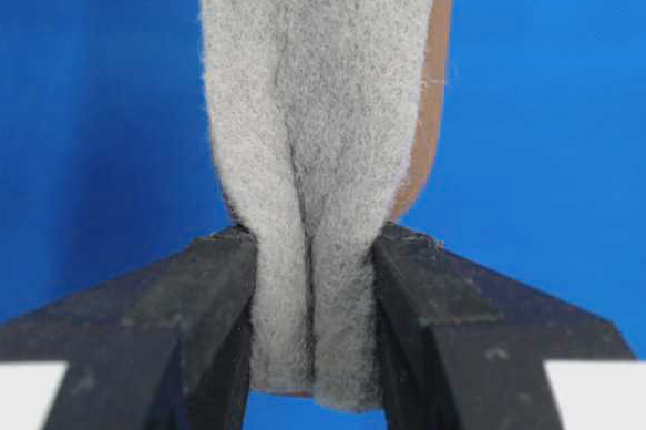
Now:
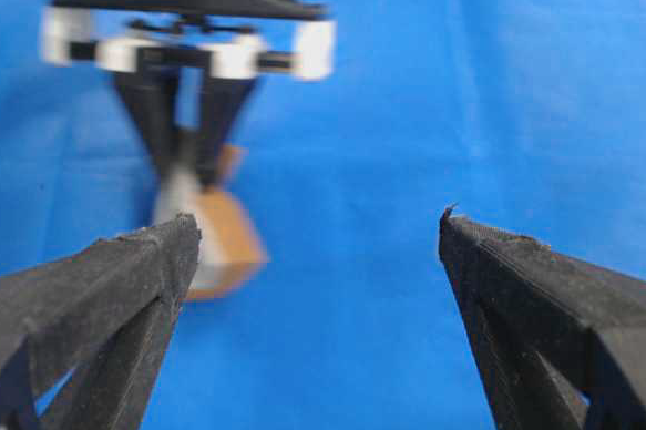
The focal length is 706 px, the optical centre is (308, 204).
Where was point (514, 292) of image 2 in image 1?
on the gripper
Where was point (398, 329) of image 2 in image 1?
out of view
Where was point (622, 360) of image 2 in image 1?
on the gripper
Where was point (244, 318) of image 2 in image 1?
hidden
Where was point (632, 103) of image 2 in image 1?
out of view
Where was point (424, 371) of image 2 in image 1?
out of view
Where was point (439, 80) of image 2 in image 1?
out of view
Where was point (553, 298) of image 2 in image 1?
on the gripper
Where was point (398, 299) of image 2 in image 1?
out of view
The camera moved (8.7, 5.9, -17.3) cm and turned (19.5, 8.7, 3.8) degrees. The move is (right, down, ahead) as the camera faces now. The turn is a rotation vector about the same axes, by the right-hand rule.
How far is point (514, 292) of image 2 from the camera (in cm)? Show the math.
Match in image 1: it moves with the camera, so can't triangulate
Depth by eye ≈ 11.5 cm
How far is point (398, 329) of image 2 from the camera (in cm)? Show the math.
Match in image 1: out of view, so can't triangulate
Depth by eye ≈ 38.0 cm
